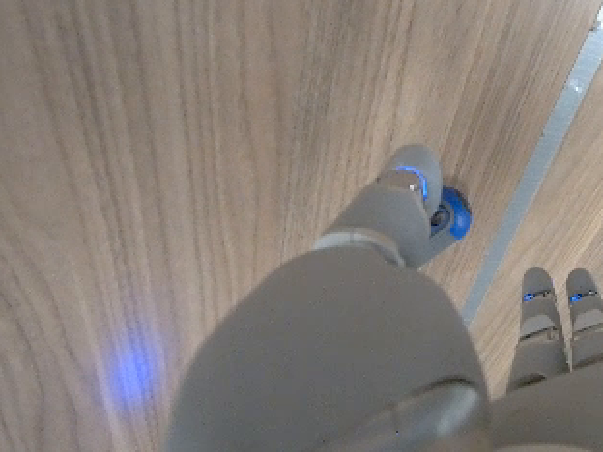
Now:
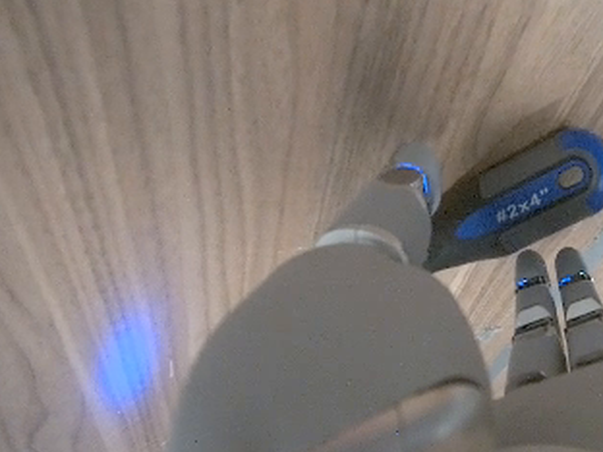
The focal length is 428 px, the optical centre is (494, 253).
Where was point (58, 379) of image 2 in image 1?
[93, 421]
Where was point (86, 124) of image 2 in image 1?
[131, 231]
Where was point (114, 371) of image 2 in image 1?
[136, 409]
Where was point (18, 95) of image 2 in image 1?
[94, 220]
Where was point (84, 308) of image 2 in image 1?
[118, 357]
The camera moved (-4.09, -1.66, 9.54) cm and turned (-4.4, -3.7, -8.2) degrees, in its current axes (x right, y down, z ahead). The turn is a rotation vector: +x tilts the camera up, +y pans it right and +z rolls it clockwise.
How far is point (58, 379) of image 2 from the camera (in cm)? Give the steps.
Same point in image 1: (93, 421)
Lens distortion: small, but non-square pixels can throw off triangulation
Depth ≈ 22.1 cm
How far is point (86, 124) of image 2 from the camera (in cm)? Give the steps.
Same point in image 1: (131, 231)
Lens distortion: small, but non-square pixels can throw off triangulation
Depth ≈ 13.0 cm
